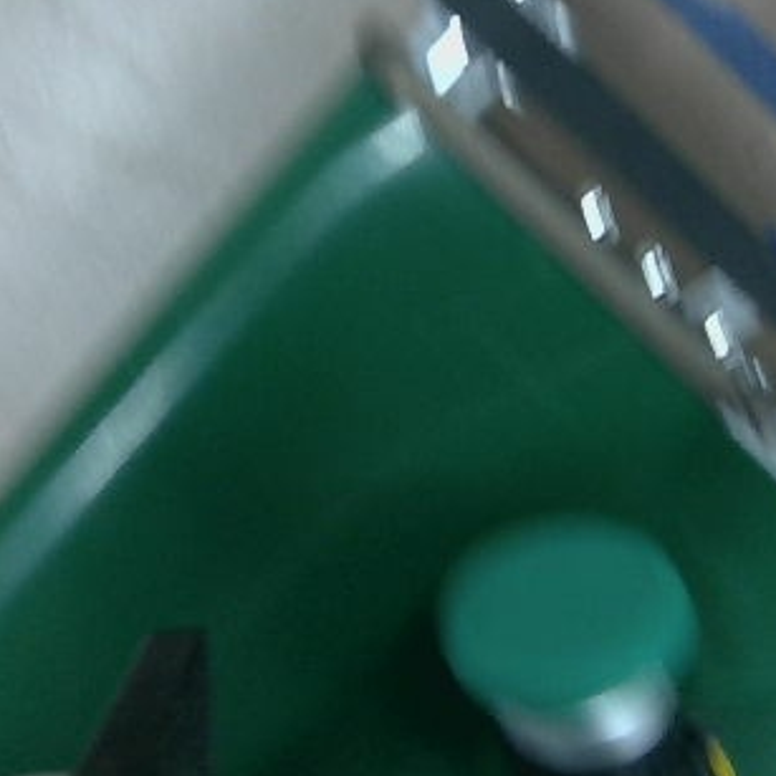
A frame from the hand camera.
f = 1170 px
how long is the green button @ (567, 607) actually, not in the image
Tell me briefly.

The estimated length of the green button @ (567, 607) is 1.7 in.

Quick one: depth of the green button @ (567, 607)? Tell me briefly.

Relative to the camera, the green button @ (567, 607) sits at a depth of 8.2 in.

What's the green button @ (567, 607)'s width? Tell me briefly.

The green button @ (567, 607) is approximately 1.2 in in width.

